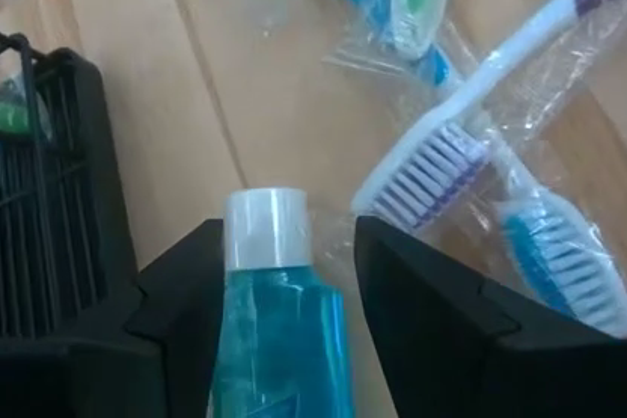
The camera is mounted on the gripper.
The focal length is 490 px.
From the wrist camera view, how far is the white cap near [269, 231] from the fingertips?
7 millimetres
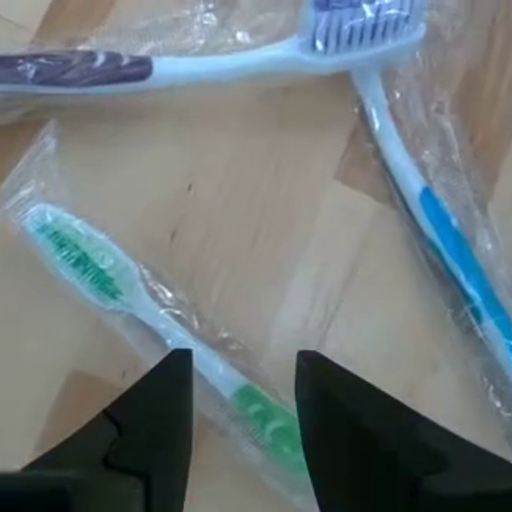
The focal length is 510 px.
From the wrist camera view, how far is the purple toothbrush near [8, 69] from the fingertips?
87 millimetres
